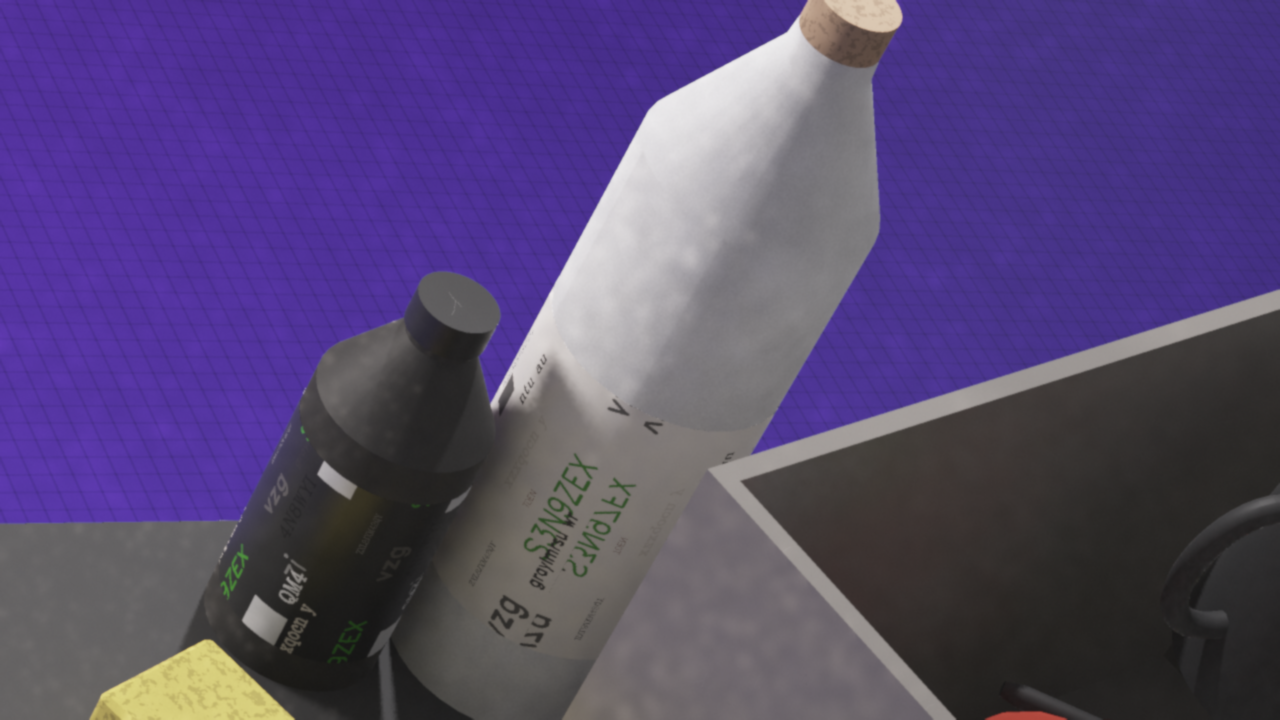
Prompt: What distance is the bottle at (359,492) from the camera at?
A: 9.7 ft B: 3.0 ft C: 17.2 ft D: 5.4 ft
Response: D: 5.4 ft

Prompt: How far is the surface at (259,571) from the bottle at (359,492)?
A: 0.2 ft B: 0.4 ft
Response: A: 0.2 ft

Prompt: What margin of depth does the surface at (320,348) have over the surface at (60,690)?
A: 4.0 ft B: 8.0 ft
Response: A: 4.0 ft

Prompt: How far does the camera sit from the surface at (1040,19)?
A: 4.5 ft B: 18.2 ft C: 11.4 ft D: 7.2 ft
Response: C: 11.4 ft

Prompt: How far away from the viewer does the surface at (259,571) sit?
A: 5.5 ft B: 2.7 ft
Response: A: 5.5 ft

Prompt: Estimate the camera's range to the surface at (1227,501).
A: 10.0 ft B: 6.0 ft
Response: B: 6.0 ft

